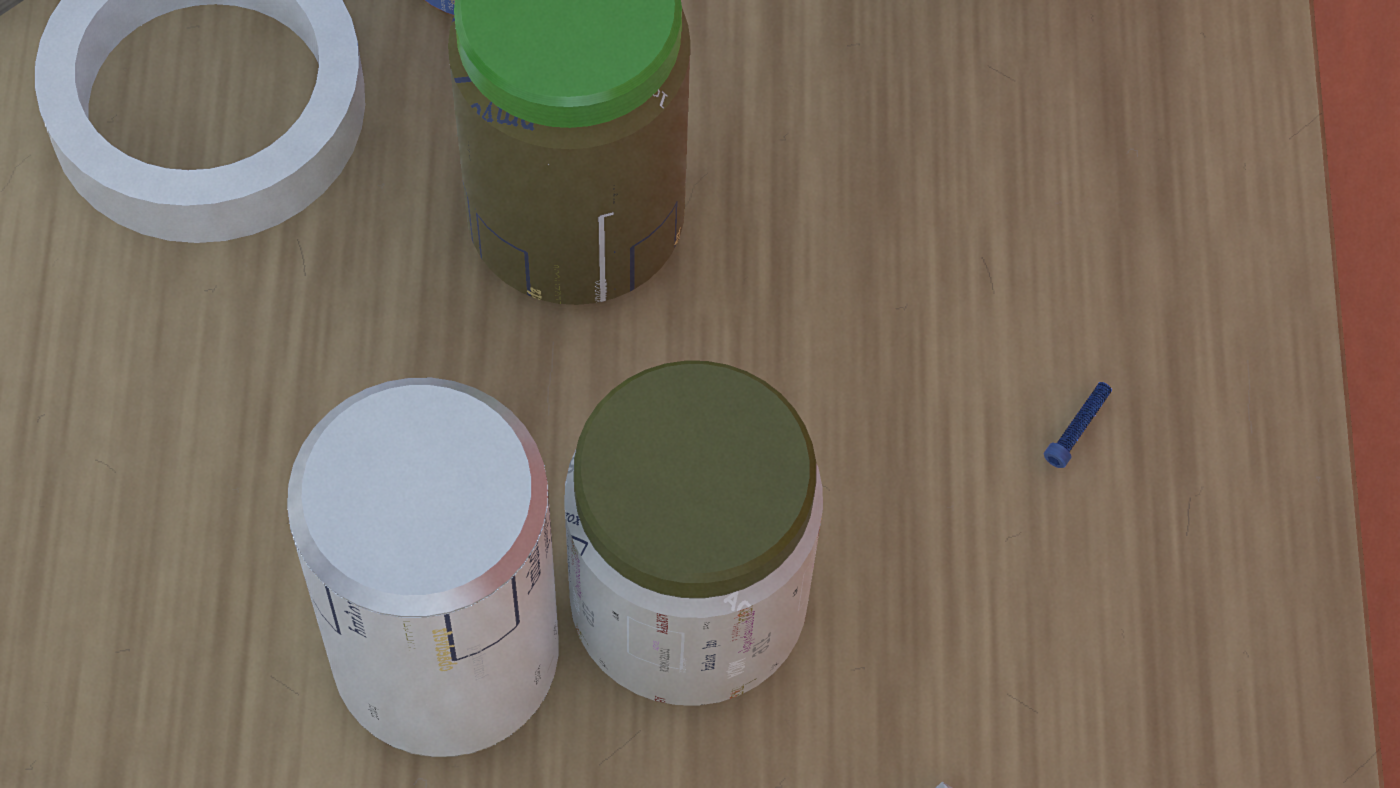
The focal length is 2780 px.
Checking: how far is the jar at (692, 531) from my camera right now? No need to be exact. I'd say 726mm.
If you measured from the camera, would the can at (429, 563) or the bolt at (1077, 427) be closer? It's the can.
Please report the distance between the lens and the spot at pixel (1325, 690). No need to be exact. Estimated at 814mm.
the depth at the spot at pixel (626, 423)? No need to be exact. Around 738mm.
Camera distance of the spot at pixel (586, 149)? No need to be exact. It's roughly 771mm from the lens.
